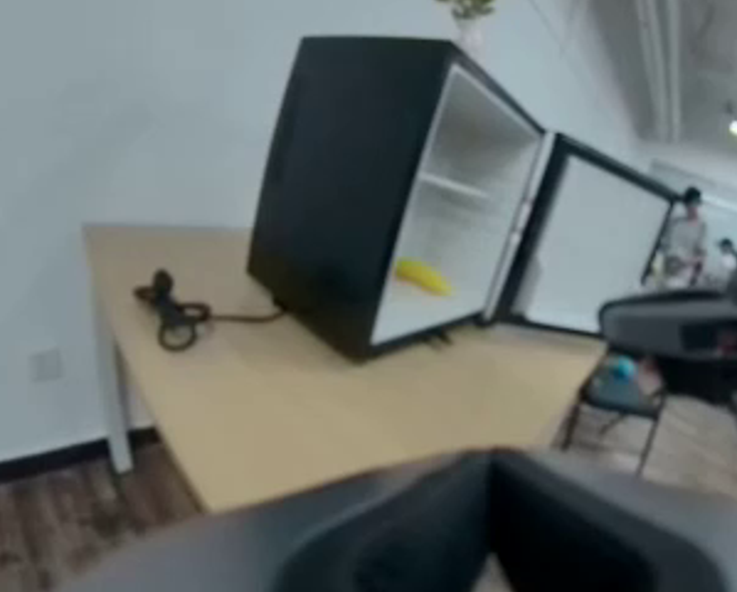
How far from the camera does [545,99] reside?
7.066ft

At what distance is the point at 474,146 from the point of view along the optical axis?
804mm

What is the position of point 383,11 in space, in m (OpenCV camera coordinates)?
(-0.006, -1.001, 1.132)

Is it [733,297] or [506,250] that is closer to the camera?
[733,297]

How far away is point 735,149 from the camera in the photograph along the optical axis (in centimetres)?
335.4

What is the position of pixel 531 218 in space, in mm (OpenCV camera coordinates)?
(347, -170, 741)

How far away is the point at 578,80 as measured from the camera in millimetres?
2397

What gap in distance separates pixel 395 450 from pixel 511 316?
497 mm

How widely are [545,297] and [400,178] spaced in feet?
1.705

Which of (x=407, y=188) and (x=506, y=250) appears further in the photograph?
(x=506, y=250)

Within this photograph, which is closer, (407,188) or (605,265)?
(407,188)

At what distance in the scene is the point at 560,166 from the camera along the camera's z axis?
0.689 metres

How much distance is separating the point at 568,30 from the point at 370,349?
277.1 cm

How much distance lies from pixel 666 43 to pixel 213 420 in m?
4.057

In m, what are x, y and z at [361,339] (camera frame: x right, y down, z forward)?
(-0.012, 0.064, 0.564)

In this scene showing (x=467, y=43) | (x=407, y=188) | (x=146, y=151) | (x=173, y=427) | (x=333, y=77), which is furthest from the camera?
(x=146, y=151)

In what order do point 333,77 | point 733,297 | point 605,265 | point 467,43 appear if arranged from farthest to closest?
point 605,265 → point 467,43 → point 333,77 → point 733,297

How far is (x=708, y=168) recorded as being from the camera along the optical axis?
368.6 cm

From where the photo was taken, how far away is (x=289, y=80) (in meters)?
0.638

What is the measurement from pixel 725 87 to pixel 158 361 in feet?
20.406

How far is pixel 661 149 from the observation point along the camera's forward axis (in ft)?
13.646

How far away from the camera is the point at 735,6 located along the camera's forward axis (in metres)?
1.877

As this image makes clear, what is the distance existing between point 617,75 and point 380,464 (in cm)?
451.2
